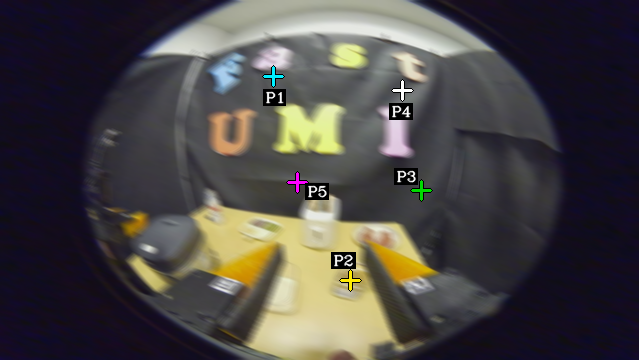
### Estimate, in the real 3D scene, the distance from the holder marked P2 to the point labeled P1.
around 46 in

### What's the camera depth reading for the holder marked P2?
around 13 in

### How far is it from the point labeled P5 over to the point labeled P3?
around 29 in

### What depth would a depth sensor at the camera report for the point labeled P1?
around 30 in

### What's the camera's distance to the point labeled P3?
around 32 in

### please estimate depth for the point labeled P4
around 28 in

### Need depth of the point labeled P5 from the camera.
around 35 in

